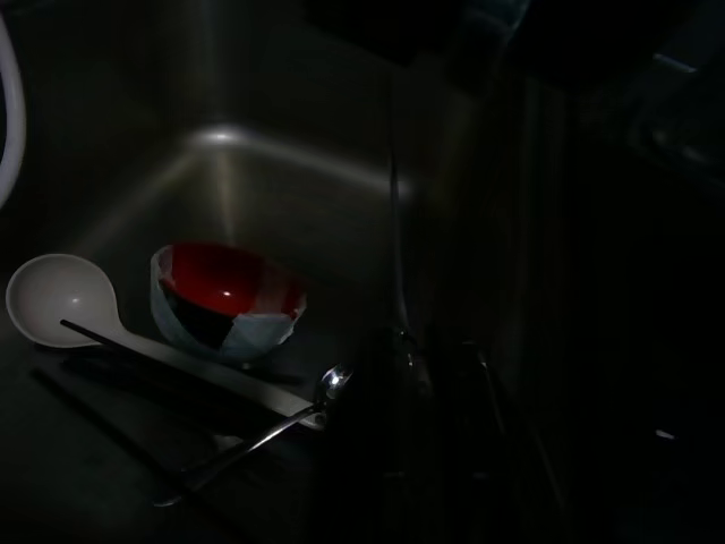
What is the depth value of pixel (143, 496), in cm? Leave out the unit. 19.7
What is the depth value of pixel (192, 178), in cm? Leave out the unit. 40.5
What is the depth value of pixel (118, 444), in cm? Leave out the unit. 20.8
